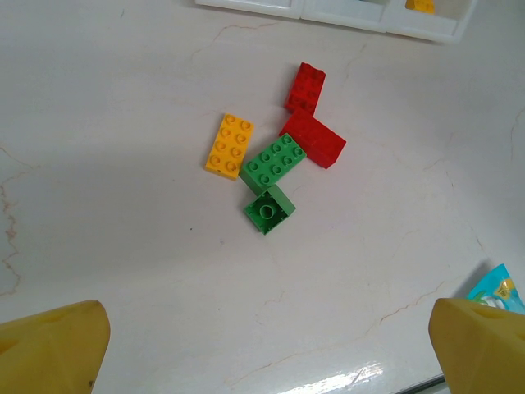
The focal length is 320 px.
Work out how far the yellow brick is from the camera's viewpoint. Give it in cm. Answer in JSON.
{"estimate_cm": 31.3}

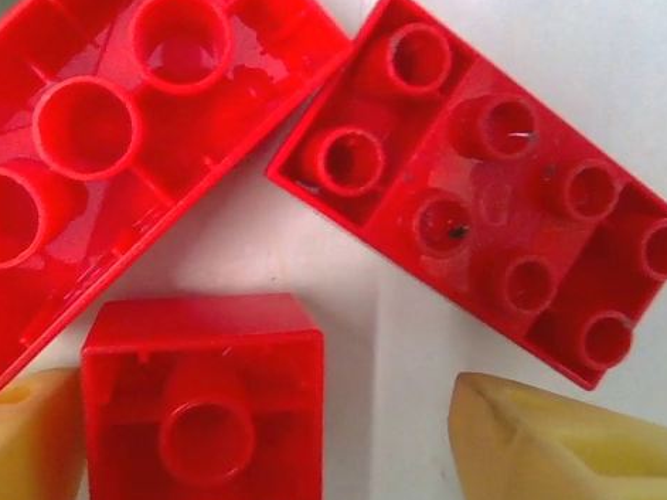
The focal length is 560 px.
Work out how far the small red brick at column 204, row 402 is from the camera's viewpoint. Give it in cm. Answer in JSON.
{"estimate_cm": 7.0}

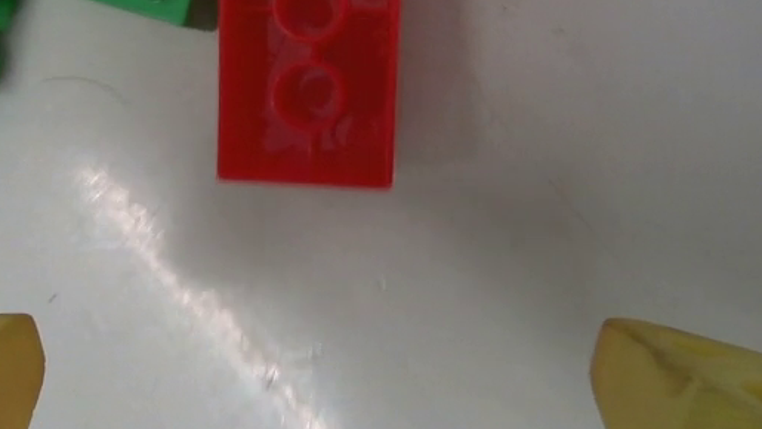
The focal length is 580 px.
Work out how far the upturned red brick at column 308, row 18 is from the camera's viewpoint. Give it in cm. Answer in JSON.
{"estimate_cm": 10.4}

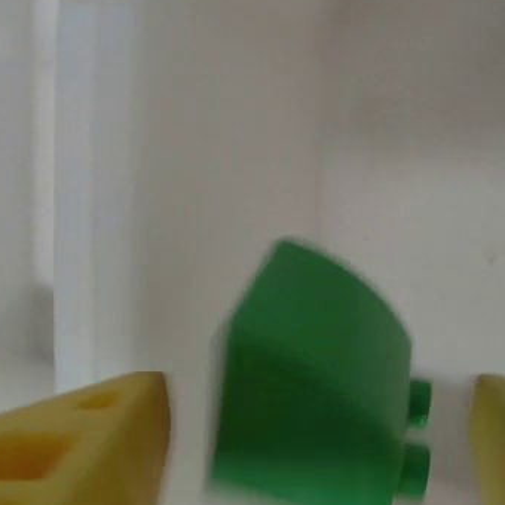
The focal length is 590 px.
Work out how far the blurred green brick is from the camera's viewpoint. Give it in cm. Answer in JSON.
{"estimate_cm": 8.0}

